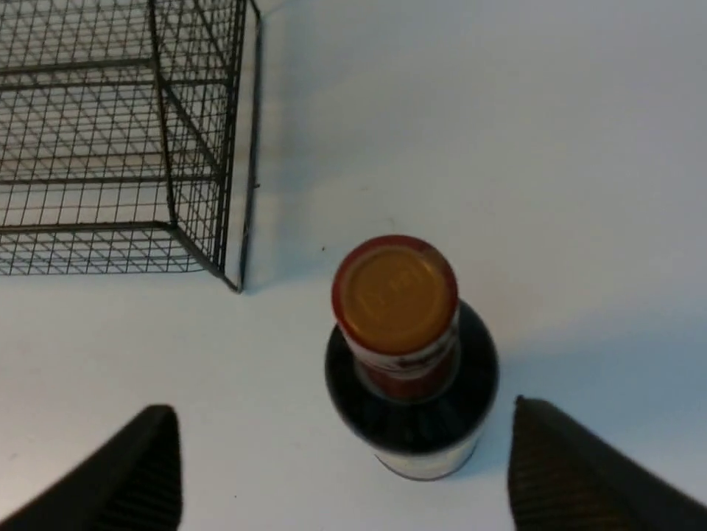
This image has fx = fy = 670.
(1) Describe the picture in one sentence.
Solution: A dark bottle with an orange-brown top stands on a white surface near a black wire mesh basket, with two dark gripper fingers at the bottom edge.
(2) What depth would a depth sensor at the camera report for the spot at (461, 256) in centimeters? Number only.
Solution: 44.9
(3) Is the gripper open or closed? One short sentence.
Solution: The gripper is open.
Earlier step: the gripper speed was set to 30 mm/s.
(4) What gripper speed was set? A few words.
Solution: 30 mm/s
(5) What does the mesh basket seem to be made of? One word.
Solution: Metal
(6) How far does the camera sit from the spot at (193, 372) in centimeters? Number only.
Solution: 43.7
